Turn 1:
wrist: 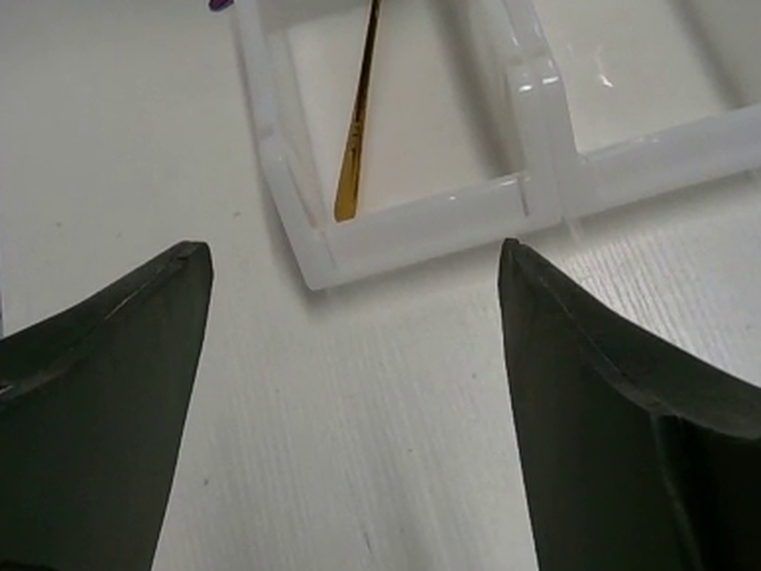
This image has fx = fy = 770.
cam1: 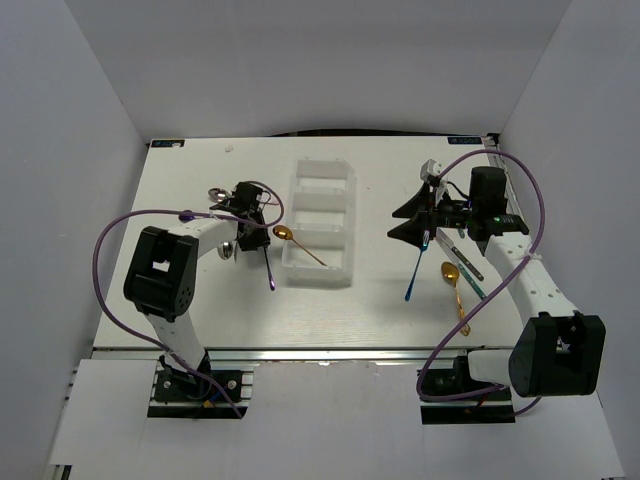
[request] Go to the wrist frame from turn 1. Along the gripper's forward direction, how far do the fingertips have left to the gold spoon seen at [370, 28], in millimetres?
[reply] 238
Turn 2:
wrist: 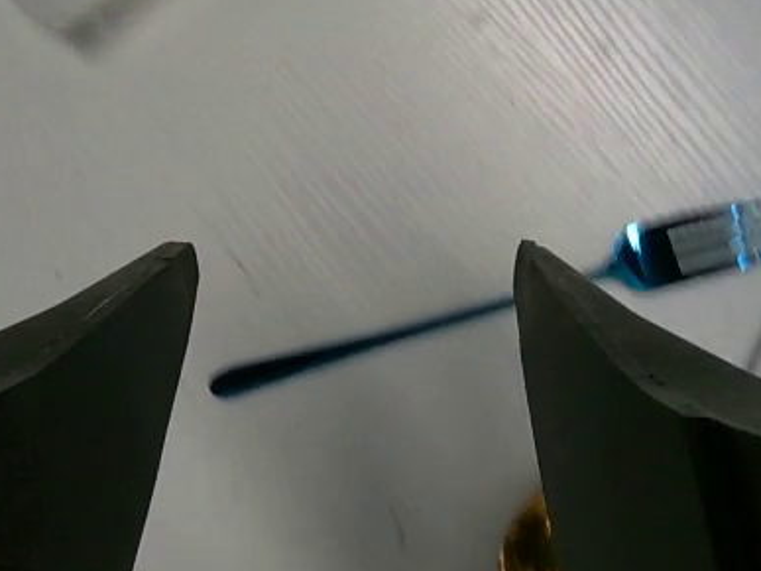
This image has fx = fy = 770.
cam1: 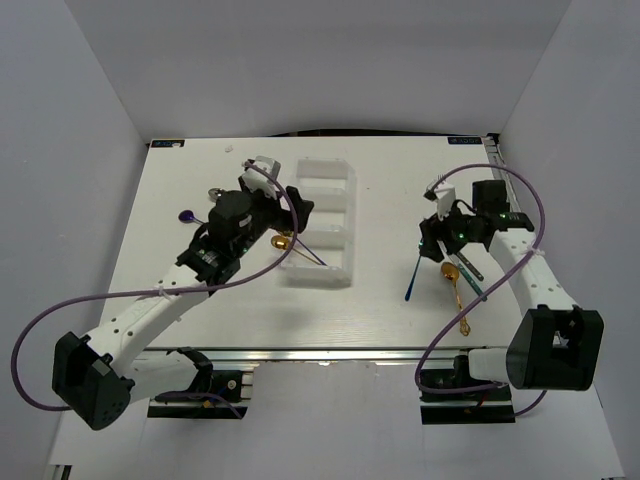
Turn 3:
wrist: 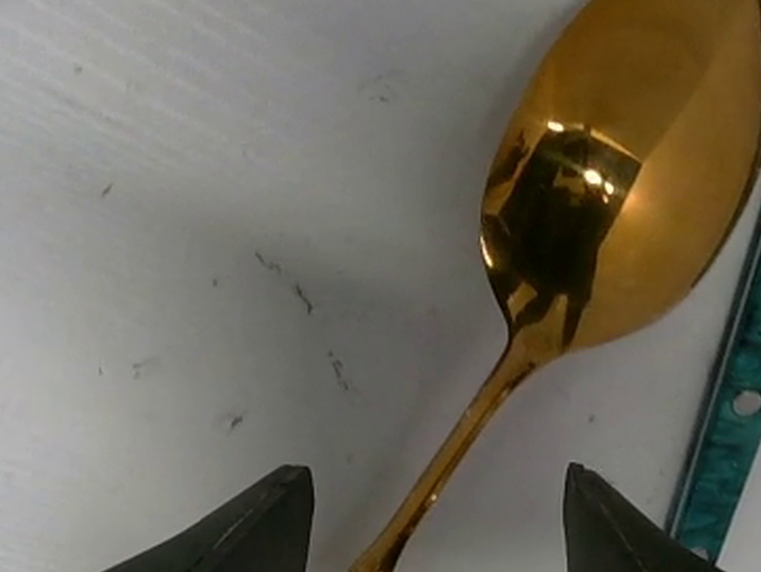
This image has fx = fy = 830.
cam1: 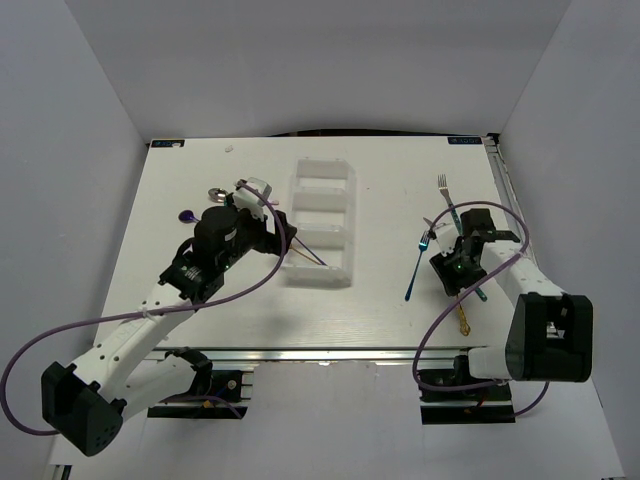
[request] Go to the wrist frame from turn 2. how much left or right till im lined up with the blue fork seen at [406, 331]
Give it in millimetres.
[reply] right: 13
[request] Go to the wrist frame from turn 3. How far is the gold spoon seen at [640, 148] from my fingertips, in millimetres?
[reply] 67
